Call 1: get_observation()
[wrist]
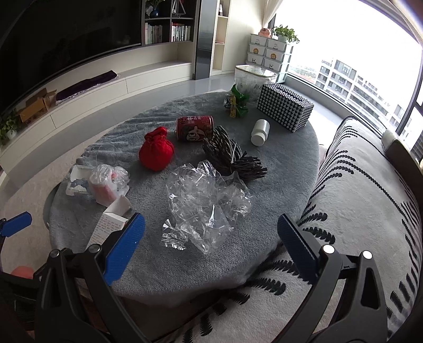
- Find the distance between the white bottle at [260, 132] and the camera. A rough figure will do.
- 16 inches.
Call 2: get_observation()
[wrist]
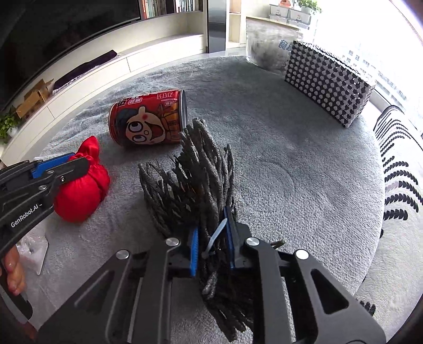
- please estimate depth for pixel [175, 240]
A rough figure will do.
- 3 inches.
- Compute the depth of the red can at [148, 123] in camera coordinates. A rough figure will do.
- 6 inches.
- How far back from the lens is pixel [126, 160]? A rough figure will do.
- 7 inches.
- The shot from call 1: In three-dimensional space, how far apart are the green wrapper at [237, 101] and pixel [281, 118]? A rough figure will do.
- 7 inches.
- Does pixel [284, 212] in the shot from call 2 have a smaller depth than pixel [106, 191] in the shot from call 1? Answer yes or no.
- Yes.
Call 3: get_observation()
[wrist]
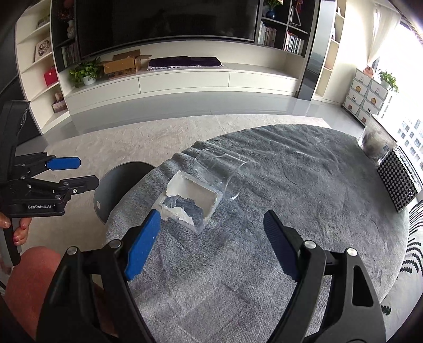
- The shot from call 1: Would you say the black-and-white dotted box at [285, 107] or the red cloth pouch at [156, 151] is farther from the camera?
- The black-and-white dotted box.
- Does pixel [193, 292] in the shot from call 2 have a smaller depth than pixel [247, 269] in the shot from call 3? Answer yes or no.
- Yes.
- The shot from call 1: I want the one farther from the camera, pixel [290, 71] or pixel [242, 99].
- Pixel [290, 71].
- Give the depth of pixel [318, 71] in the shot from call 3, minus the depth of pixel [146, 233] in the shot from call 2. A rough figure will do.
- 49 inches.
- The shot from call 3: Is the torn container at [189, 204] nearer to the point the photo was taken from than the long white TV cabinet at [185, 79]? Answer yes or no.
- Yes.
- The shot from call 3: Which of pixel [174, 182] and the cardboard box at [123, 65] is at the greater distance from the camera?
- The cardboard box at [123, 65].
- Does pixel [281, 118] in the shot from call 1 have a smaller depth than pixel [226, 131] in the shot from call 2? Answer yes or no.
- No.
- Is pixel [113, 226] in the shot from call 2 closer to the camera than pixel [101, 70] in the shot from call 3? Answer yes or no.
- Yes.
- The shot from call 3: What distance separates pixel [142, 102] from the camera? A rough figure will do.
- 52 inches.
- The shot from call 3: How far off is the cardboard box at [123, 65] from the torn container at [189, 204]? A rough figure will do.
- 60 inches.
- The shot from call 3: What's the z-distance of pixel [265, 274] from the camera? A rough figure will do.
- 7 inches.
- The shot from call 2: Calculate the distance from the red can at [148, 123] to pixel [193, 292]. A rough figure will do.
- 7 inches.
